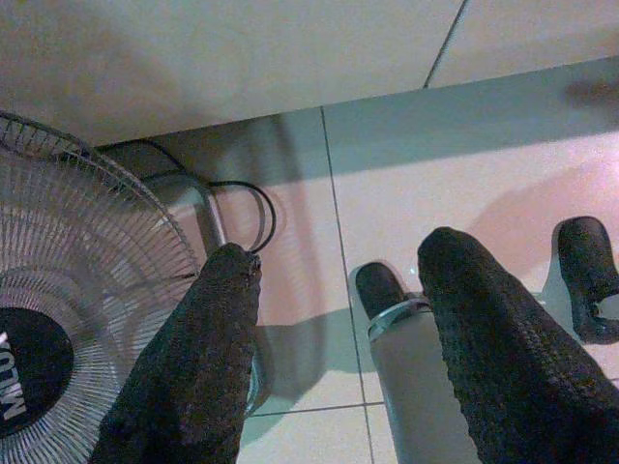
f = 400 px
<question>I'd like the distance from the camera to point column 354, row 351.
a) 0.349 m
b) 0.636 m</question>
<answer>b) 0.636 m</answer>
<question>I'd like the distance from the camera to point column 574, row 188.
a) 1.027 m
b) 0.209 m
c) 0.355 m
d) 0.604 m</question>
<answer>d) 0.604 m</answer>
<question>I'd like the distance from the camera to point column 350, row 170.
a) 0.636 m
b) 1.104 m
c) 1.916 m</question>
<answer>a) 0.636 m</answer>
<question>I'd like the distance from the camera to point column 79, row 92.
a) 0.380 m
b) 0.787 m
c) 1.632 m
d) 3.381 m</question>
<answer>a) 0.380 m</answer>
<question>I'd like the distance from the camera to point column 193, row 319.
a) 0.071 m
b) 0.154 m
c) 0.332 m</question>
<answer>a) 0.071 m</answer>
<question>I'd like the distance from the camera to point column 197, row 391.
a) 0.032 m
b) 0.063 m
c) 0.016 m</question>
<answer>b) 0.063 m</answer>
